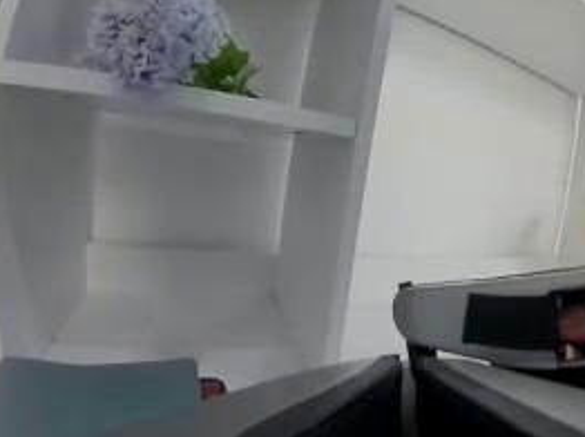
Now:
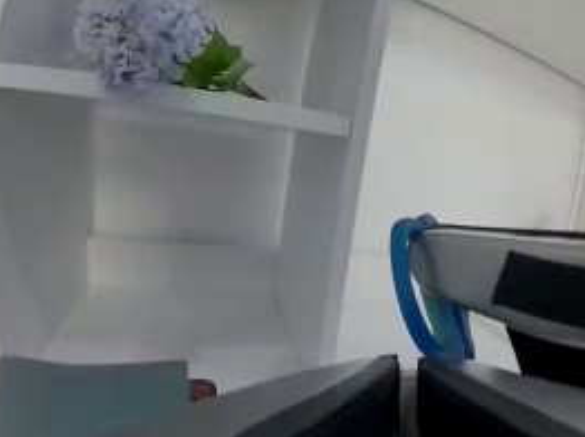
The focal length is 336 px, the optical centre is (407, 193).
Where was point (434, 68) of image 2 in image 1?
[426, 75]
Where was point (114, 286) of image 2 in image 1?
[113, 291]
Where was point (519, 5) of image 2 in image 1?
[508, 14]
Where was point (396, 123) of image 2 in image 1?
[390, 129]
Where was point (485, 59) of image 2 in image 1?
[476, 66]
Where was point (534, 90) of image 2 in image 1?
[523, 96]
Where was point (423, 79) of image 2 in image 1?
[416, 86]
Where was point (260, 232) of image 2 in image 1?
[258, 237]
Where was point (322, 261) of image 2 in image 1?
[327, 259]
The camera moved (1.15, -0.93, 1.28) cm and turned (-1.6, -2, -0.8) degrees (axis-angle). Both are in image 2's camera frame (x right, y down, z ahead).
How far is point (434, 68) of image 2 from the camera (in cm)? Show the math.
Same point in image 1: (426, 75)
Lens distortion: too large to triangulate
Depth by eye ≈ 55.6 cm
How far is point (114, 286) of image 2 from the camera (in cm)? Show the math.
Same point in image 1: (113, 291)
Lens distortion: too large to triangulate
Depth by eye ≈ 35.5 cm
